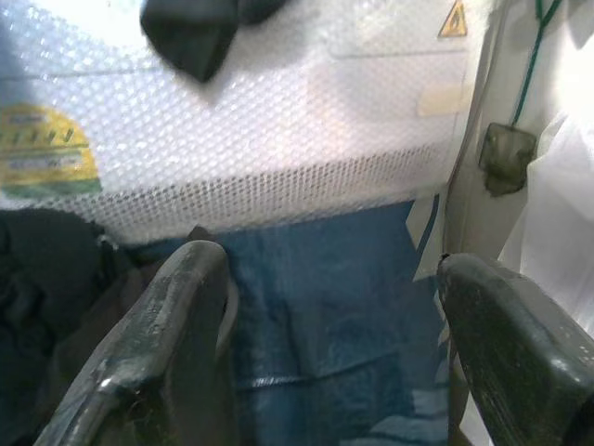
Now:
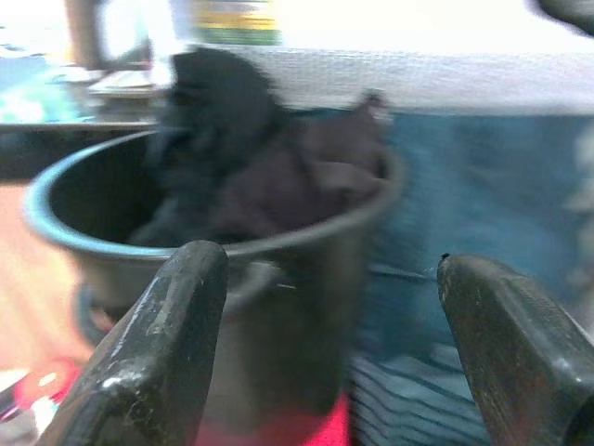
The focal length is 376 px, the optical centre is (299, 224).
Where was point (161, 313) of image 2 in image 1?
on the gripper
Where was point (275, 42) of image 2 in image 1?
[98, 189]
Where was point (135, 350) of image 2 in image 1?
on the gripper
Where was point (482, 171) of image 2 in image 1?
[332, 265]
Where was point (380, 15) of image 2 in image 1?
[197, 152]
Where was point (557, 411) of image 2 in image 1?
on the gripper
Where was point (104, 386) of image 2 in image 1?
on the gripper
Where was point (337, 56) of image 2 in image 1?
[166, 191]
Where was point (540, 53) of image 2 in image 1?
[347, 162]
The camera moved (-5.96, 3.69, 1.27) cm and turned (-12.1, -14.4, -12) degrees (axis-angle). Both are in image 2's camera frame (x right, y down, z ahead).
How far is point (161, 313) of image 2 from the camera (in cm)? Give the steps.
In image 1: it moves with the camera, so can't triangulate
Depth ≈ 6.5 cm
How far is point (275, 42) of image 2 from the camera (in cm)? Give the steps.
In image 1: (98, 189)
Lens distortion: small
Corrected for the turn = (98, 189) rotated by (12.1, 14.4, 12) degrees = (219, 83)
Parallax in x = 219 - 275 = -56 px
Pixels from centre = 219 - 299 = -80 px
Depth = (focal length * move right - pixels from centre * move ahead) / parallax = (376 * (-5.96) - (-80) * 1.27) / (-56) = (-2240.96 - (-101.6)) / (-56) = -2139.36 / (-56) = 38.2 cm
